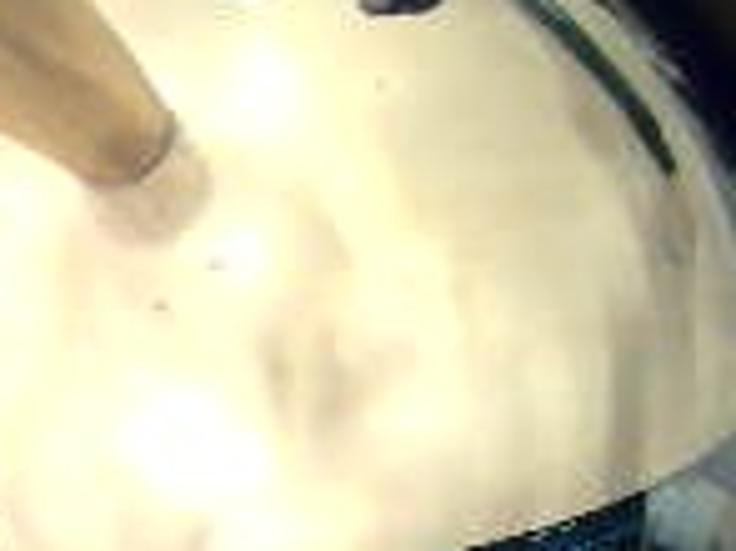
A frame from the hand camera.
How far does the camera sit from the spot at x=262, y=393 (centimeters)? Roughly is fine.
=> 30 cm
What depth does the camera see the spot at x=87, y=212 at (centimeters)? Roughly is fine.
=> 29 cm
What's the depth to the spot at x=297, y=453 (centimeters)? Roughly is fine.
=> 29 cm
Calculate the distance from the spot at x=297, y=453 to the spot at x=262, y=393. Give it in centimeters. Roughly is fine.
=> 6 cm
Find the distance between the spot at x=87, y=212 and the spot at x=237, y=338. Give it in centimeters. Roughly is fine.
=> 18 cm
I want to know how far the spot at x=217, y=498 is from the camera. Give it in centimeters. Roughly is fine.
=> 27 cm
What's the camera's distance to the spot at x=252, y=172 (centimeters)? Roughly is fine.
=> 33 cm
